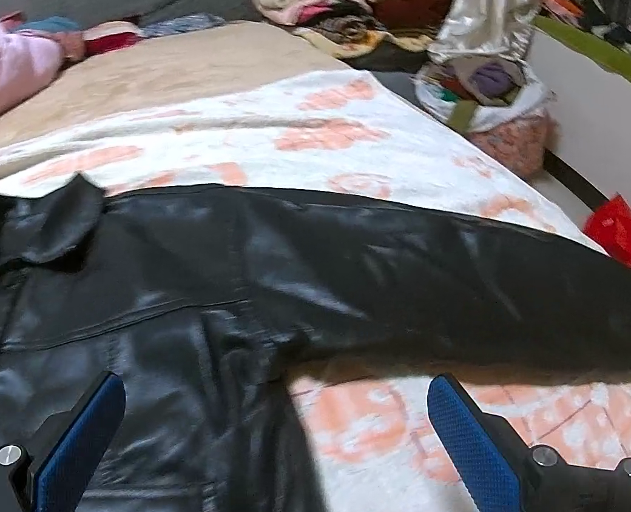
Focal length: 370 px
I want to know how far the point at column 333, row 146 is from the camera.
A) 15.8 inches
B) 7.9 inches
A
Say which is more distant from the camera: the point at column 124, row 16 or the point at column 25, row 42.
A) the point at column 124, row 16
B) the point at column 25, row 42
A
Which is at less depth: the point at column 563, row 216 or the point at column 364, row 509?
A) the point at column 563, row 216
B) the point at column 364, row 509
B
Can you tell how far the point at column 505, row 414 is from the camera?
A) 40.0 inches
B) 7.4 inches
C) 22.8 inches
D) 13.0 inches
B
